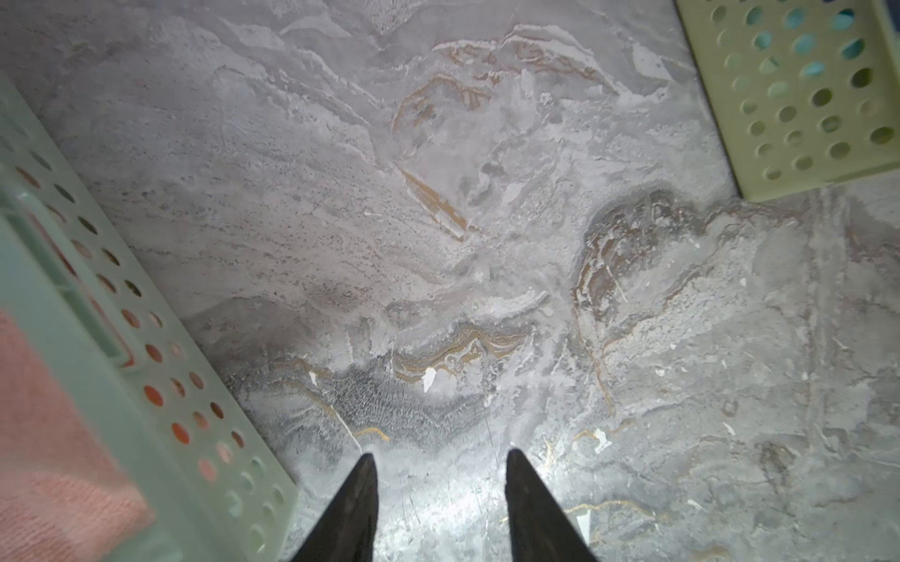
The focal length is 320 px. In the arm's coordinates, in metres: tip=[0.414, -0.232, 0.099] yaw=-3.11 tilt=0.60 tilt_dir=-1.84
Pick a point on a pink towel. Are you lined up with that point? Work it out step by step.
Pink towel: pixel (73, 508)
Spot straight below the gripper: (407, 401)
Gap right in the image ≈ -0.144 m
Gap up in the image ≈ -0.031 m
Image right, in the arm's axes = (cos(yaw), sin(yaw)) = (cos(-3.11), sin(-3.11)) = (-1.000, -0.032)
Image up, in the arm's axes = (-sin(yaw), cos(yaw)) = (0.032, -1.000)
Move = gap right × image right + gap up × image up = -0.144 × (-1.000, -0.032) + (-0.031) × (0.032, -1.000) = (0.143, 0.036) m
Goal = tip + move = (0.414, -0.232) + (0.143, 0.036) = (0.557, -0.196) m
Length of the move = √(0.143² + 0.036²) = 0.147 m
Lined up (within 0.02 m)? 0.147 ≥ 0.02, so no
